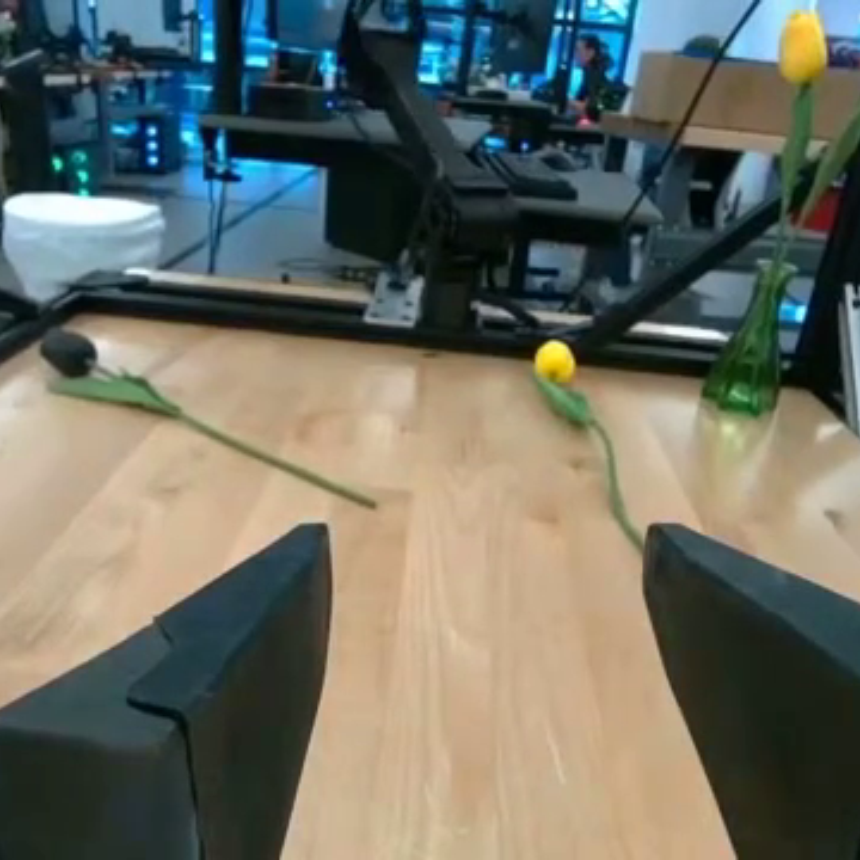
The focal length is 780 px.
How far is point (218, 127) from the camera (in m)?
1.33
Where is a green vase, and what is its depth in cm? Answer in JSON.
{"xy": [739, 390], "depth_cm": 69.4}
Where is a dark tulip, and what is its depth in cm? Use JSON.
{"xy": [70, 354], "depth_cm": 61.8}
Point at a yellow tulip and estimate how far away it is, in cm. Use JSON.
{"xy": [803, 44], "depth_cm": 55.1}
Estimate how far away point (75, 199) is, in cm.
256.9
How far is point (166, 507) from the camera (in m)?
0.47
